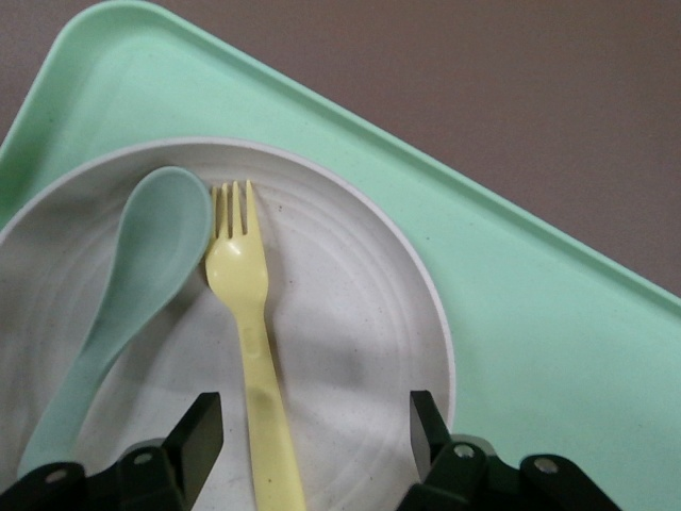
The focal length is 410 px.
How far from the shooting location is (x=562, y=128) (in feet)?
0.626

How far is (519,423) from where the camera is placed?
0.194 m

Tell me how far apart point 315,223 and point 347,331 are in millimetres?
51

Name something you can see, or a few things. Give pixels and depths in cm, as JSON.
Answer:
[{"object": "light-green tray", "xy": [531, 320], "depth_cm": 19.2}, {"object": "grey-green spoon", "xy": [137, 277], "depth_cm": 16.6}, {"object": "pale-yellow fork", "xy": [251, 320], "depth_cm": 17.3}, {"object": "pale plate", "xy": [351, 320], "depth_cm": 18.6}]

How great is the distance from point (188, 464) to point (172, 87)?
15.2 cm

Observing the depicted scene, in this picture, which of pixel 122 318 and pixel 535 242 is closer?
pixel 122 318

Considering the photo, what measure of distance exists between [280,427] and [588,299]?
0.500 ft

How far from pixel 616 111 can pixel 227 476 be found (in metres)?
0.248

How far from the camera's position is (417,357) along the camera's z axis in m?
0.179

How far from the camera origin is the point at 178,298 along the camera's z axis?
0.181m

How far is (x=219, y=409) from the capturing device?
15.1 centimetres

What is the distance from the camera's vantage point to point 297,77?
0.610ft

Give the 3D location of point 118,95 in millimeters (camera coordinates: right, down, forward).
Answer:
(-98, -71, 179)

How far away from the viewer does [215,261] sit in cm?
16.6

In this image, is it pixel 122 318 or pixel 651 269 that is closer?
pixel 122 318

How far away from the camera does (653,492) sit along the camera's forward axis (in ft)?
0.648

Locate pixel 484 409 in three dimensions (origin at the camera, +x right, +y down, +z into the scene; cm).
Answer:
(6.7, 7.2, 19.3)

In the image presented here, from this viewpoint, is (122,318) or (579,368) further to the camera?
(579,368)
